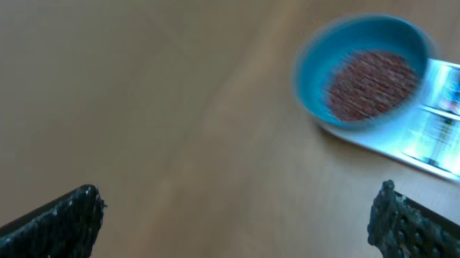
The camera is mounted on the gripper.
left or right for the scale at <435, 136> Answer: Right
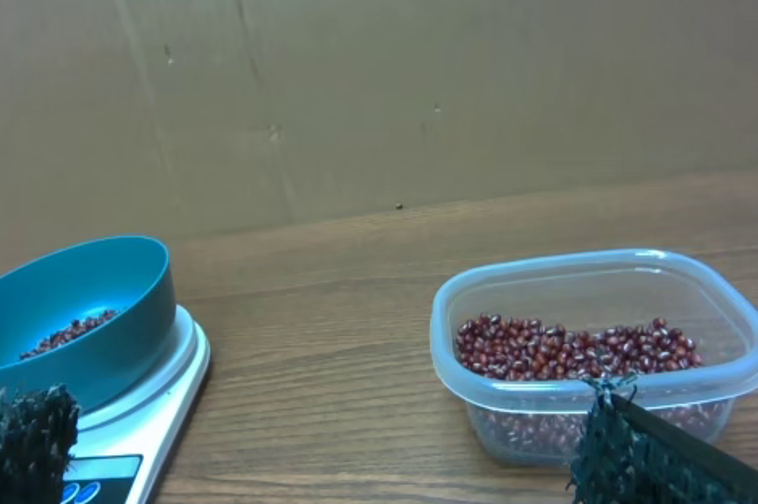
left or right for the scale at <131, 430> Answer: Left
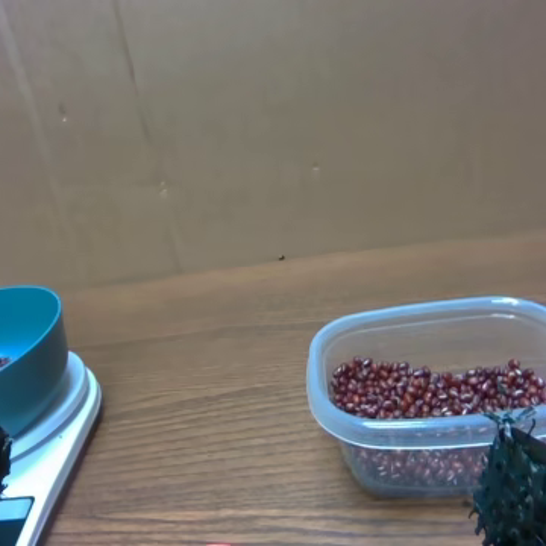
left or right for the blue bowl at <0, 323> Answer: Left
